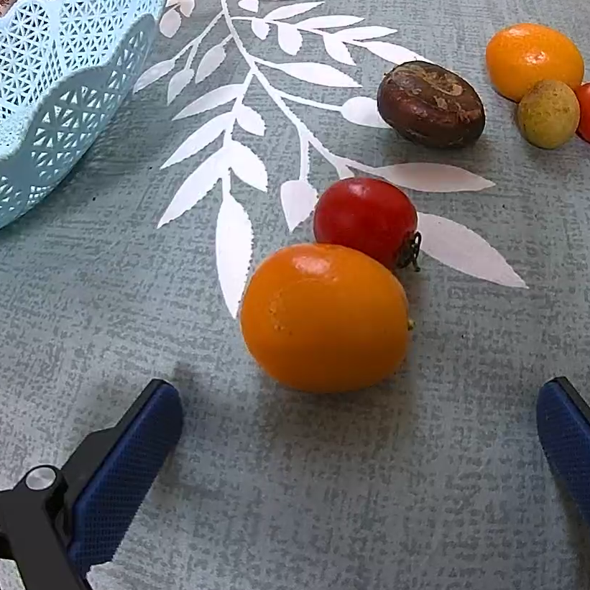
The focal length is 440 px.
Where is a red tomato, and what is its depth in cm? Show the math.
Pixel: (366, 216)
Edges: (319, 199), (420, 238)
Size in the image = √((420 − 319)² + (238 − 199)²) = 108 px
Real size ≈ 3.0 cm
Depth = focal length × real size / size in the image = 440 × 3.0 / 108 = 12.2 cm
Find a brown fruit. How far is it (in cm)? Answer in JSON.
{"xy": [430, 105], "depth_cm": 14.8}
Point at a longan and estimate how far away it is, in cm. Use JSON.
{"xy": [547, 113], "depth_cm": 14.9}
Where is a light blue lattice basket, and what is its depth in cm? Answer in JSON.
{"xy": [1, 121], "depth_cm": 18.9}
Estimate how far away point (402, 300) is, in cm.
10.5
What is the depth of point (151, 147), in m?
0.176
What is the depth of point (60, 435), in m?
0.101
